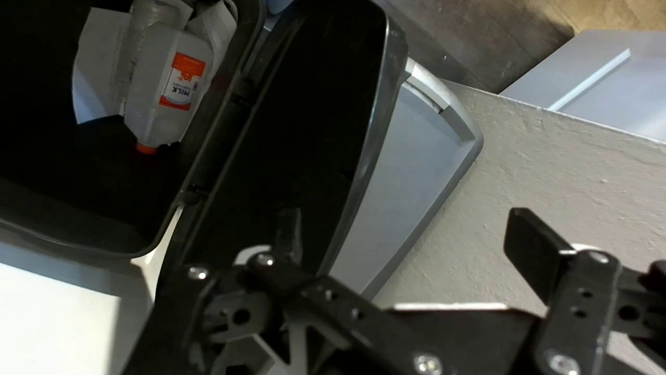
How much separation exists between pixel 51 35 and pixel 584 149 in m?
0.780

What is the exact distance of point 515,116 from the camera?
564 mm

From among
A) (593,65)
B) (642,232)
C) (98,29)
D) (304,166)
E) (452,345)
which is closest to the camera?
(452,345)

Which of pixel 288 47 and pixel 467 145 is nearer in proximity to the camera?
pixel 288 47

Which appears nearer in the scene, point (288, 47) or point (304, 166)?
point (304, 166)

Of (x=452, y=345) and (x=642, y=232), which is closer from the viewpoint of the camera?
(x=452, y=345)

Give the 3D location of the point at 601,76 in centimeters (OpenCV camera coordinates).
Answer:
(67.0, -28.2, 96.1)

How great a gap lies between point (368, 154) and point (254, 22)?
0.311 meters

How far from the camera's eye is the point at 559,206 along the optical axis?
0.445 metres

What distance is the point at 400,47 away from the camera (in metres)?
0.234

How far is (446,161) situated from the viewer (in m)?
0.519

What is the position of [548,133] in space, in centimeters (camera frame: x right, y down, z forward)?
(28.0, -7.3, 50.2)

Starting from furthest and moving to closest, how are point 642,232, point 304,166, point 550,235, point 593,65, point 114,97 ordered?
point 593,65
point 114,97
point 642,232
point 304,166
point 550,235

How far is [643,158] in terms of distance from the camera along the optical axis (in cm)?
39.0

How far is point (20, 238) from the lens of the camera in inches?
19.78

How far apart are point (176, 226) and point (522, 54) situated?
111.5 centimetres

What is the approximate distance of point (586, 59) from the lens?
1.039 m

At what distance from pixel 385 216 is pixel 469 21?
814 mm

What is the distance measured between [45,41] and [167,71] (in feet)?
0.578

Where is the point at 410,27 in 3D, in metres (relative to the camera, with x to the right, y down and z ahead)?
(0.204, -0.436, 1.037)

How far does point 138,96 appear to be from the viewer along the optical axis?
28.16 inches

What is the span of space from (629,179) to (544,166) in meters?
0.102

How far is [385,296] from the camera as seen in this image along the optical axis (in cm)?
60.8
